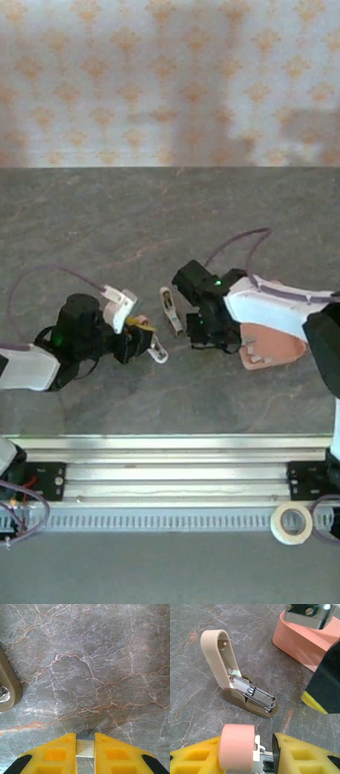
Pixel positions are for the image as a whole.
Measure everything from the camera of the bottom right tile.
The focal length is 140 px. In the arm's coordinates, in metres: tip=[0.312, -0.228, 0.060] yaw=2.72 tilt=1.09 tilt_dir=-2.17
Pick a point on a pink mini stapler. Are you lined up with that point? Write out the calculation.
Pink mini stapler: at (237, 745)
Where the gripper would land if lowered straight down: (235, 753)
Offset right in the image ≈ -0.015 m
Offset up in the image ≈ -0.010 m (measured parallel to the ground, though from here the point appears above the landing spot)
Image right, in the arm's axes = (cos(yaw), sin(yaw)) = (cos(2.72), sin(2.72)) = (-0.912, 0.409)
Image up, in the arm's axes = (-sin(yaw), cos(yaw)) = (-0.409, -0.912)
Move = offset right · image right + offset up · image up = -0.015 · (-0.912, 0.409) + (-0.010) · (-0.409, -0.912) = (0.018, 0.003) m
Target = tip + move = (0.312, -0.228) + (0.018, 0.003) = (0.330, -0.225) m
Distance to move = √(0.018² + 0.003²) = 0.018 m
Lined up (within 0.02 m)? 0.018 < 0.02, so yes
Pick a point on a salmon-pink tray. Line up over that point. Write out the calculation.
Salmon-pink tray: at (304, 643)
Where the gripper would land if lowered straight down: (235, 753)
Offset right in the image ≈ 0.085 m
Offset up in the image ≈ 0.145 m
Image right, in the arm's axes = (cos(yaw), sin(yaw)) = (cos(2.72), sin(2.72)) = (-0.912, 0.409)
Image up, in the arm's axes = (-sin(yaw), cos(yaw)) = (-0.409, -0.912)
Move = offset right · image right + offset up · image up = 0.085 · (-0.912, 0.409) + 0.145 · (-0.409, -0.912) = (-0.137, -0.097) m
Target = tip + move = (0.312, -0.228) + (-0.137, -0.097) = (0.175, -0.325) m
Distance to move = √((-0.137)² + (-0.097)²) = 0.168 m
Lined up before the move (within 0.02 m)? 0.168 ≥ 0.02, so no
